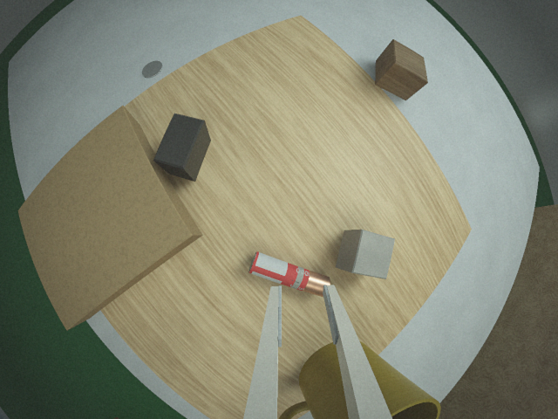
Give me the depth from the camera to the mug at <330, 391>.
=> I'd say 12.5 centimetres.
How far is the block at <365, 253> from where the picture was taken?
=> Looks like 16.3 centimetres.
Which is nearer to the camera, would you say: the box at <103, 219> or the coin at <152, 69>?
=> The box, it seems.
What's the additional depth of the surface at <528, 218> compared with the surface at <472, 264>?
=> Approximately 5.0 centimetres.
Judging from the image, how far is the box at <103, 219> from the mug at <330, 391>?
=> About 20.7 centimetres.
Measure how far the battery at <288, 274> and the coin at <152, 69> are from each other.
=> They're about 24.8 centimetres apart.
